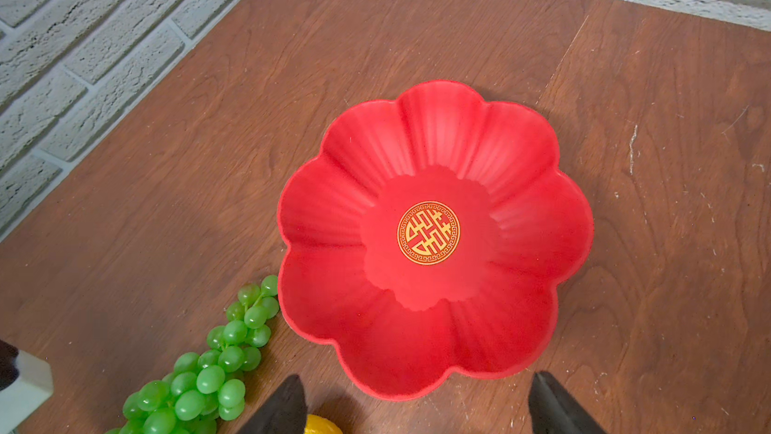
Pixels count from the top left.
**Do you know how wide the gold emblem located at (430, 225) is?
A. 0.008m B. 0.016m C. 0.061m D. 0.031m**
C.

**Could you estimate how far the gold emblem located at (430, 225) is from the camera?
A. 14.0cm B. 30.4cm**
B.

